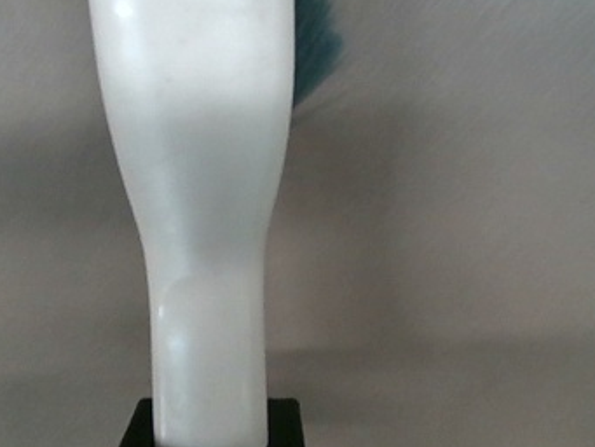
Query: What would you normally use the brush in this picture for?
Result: It is normally used for scrubbing or sweeping dirt off things.
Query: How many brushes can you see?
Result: Just one.
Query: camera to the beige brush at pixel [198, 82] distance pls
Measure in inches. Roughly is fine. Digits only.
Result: 5
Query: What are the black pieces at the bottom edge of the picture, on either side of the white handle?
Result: They look like the jaws of the gripper.
